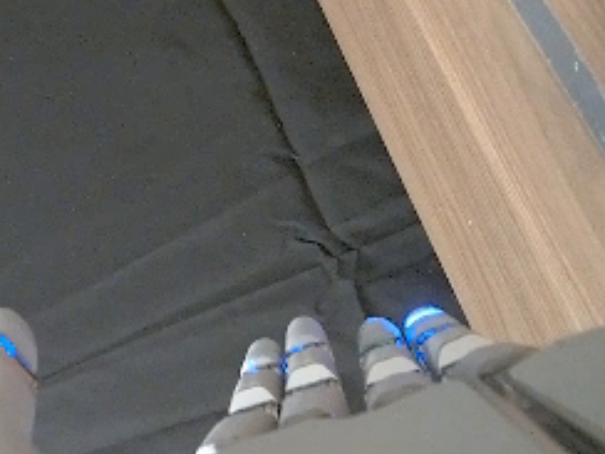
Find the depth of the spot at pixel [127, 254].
The camera is 0.652 m from the spot at pixel [127, 254].
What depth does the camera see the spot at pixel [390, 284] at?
Estimated at 0.593 m.
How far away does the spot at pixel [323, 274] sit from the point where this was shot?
0.606 m or so.
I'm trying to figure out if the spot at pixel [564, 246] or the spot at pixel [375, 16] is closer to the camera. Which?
The spot at pixel [564, 246] is in front.
